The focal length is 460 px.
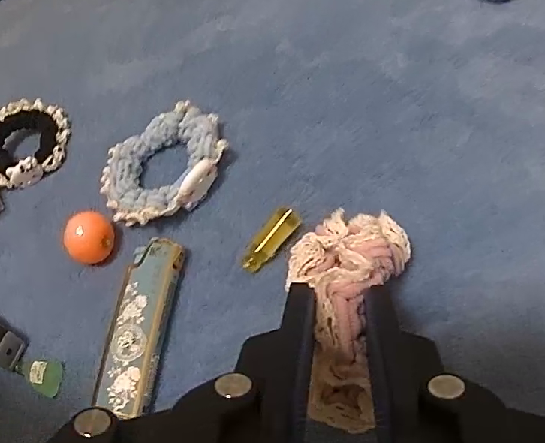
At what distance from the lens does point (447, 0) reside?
0.244 meters

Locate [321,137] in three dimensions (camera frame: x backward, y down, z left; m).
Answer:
(-0.208, -0.038, -0.022)

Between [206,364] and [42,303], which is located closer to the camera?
[206,364]

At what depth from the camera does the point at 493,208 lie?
0.527ft

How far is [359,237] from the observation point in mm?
145

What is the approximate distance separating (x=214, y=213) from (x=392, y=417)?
0.141 m

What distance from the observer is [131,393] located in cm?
15.4

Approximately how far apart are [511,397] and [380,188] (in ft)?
0.315

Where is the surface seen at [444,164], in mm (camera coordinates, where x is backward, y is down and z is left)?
(-179, -23, -70)

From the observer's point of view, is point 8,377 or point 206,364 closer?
point 206,364

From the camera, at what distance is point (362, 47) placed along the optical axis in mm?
237

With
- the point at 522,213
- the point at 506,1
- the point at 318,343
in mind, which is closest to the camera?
the point at 318,343

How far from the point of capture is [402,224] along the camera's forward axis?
170 millimetres

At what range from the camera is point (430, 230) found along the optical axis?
0.165 m

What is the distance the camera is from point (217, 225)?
197 millimetres

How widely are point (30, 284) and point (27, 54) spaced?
0.904 ft

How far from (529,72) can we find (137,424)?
0.717 ft

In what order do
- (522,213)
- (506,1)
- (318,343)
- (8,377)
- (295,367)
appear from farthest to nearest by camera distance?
(506,1), (8,377), (522,213), (318,343), (295,367)

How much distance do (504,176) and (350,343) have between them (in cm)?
10.1

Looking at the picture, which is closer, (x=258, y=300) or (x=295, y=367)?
(x=295, y=367)

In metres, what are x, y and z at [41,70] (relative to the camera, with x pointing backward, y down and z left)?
(-0.347, -0.122, 0.203)

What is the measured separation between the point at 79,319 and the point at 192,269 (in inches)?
2.33

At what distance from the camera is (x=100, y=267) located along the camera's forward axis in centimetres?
20.5
